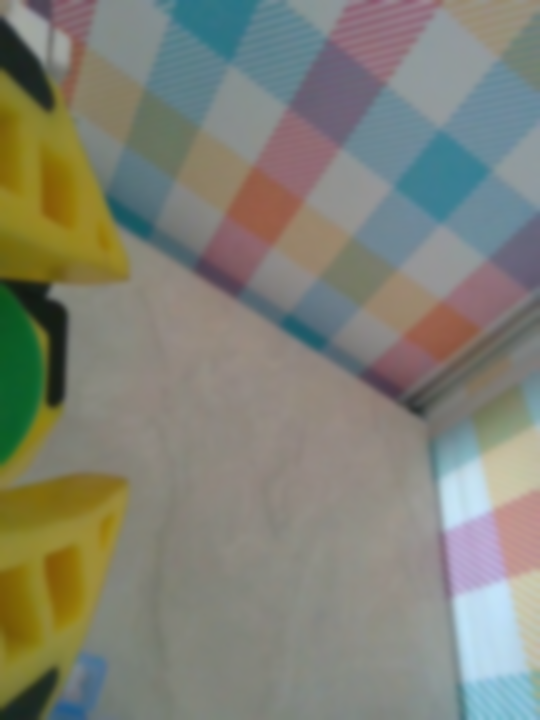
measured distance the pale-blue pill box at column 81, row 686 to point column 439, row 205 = 63.3 cm
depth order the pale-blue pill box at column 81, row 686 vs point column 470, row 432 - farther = Point column 470, row 432
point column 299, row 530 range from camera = 47.3 cm
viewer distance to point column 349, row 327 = 75.0 cm
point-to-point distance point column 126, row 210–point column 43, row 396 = 63.3 cm
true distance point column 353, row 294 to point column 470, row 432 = 27.6 cm
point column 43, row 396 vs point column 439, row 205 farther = Point column 439, row 205
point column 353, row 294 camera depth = 71.1 cm
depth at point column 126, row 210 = 70.2 cm
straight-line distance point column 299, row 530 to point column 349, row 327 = 37.7 cm
